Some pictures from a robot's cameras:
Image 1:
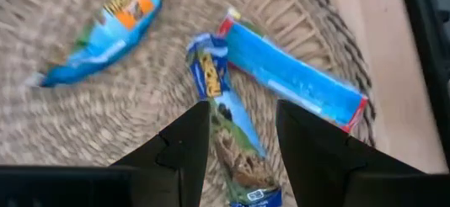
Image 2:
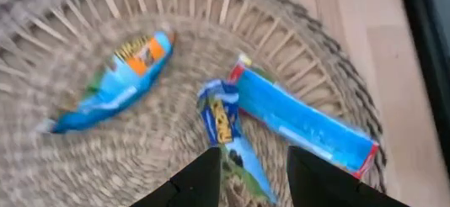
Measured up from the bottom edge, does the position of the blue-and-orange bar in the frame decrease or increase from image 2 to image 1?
increase

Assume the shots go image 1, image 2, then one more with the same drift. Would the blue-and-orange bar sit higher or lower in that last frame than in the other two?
lower

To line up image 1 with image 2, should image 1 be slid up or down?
down

